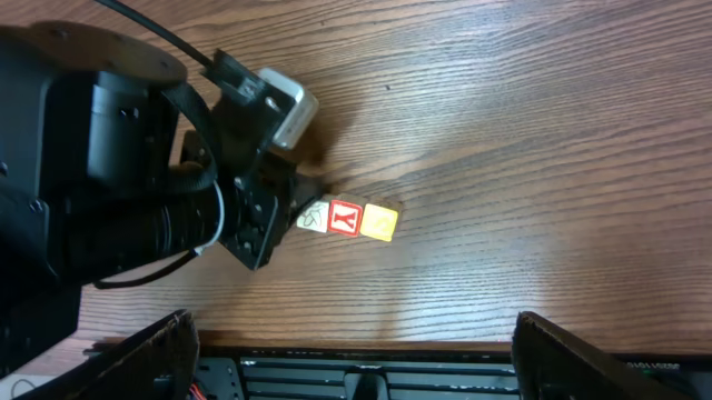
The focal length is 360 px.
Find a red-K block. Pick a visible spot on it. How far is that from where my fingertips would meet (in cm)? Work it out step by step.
Where the fingertips would meet: at (352, 330), depth ≈ 9.5 cm
Red-K block: at (345, 211), depth ≈ 32.1 cm
Forward = object depth - fingertip depth = 32.1 - 9.5 = 22.6 cm
Right of the fingertips ≈ -0.6 cm
Down from the fingertips ≈ -2.3 cm
Total distance = sqrt(forward^2 + right^2 + down^2) = sqrt(22.6^2 + (-0.6)^2 + (-2.3)^2) = 22.7 cm
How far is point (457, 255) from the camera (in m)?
0.343
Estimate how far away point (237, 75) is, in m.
0.231
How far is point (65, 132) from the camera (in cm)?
13.6
